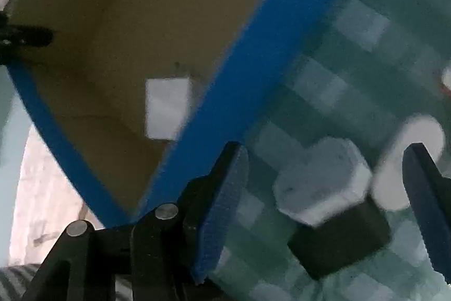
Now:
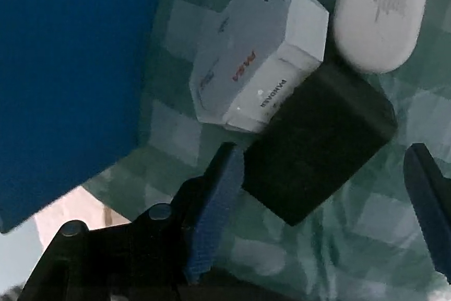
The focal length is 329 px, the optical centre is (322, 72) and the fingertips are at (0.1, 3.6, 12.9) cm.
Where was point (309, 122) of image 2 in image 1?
[343, 227]
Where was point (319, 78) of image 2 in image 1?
[357, 207]
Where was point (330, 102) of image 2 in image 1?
[358, 219]
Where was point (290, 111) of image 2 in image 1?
[336, 220]
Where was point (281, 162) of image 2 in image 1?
[319, 242]
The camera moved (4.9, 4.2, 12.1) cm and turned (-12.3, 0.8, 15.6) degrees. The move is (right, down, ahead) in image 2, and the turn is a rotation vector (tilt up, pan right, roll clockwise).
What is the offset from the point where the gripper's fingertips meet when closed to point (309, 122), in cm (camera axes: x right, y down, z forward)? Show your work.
Same point in image 1: (343, 227)
Lens distortion: too large to triangulate
Depth: about 14.2 cm
Right of the camera = (x - centre x) * depth / focal length = (309 - 322) * 14.2 / 329 = -0.6 cm
Down from the camera = (y - centre y) * depth / focal length = (122 - 72) * 14.2 / 329 = 2.2 cm
Offset = (right, down, depth) - fingertips = (-0.6, 2.2, 14.2) - (0.1, 3.6, 12.9) = (-0.7, -1.4, 1.3) cm
Would closing now pinch that exact spot? no
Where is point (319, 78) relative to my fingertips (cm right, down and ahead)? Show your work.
Same point in image 1: (357, 207)
Lens distortion: too large to triangulate
Depth: about 13.8 cm
Right of the camera = (x - centre x) * depth / focal length = (319 - 322) * 13.8 / 329 = -0.1 cm
Down from the camera = (y - centre y) * depth / focal length = (78 - 72) * 13.8 / 329 = 0.3 cm
Offset = (right, down, depth) - fingertips = (-0.1, 0.3, 13.8) - (0.1, 3.6, 12.9) = (-0.2, -3.3, 0.9) cm
Would closing now pinch that exact spot? no
